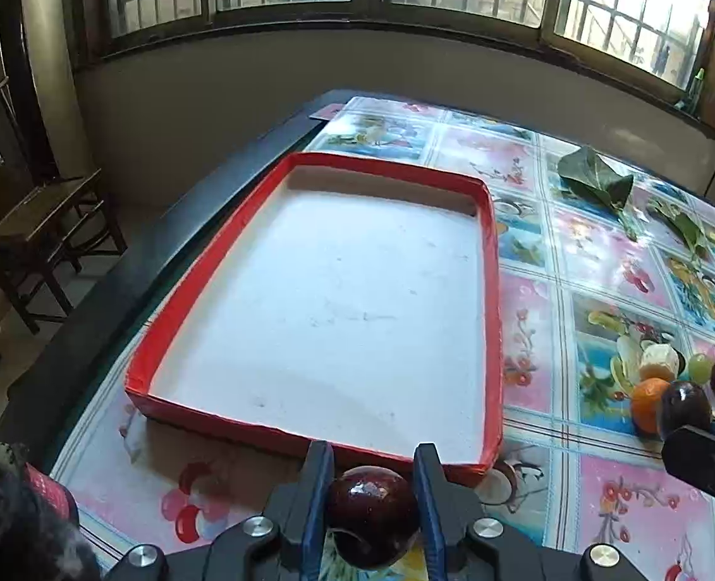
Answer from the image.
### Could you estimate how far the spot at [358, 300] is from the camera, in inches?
10.7 inches

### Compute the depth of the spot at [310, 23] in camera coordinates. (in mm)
1110 millimeters

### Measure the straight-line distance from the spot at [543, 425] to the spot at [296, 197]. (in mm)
293 millimeters

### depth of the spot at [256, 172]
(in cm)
41.1 centimeters

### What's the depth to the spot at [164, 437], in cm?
19.3 centimeters

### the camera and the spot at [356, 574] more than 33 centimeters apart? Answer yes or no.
no

